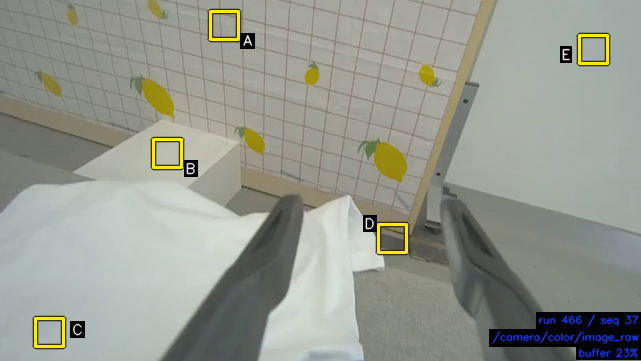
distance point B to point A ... 309 mm
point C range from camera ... 239 mm
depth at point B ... 819 mm
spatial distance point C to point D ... 743 mm
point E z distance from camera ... 658 mm
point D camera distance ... 885 mm
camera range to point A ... 738 mm
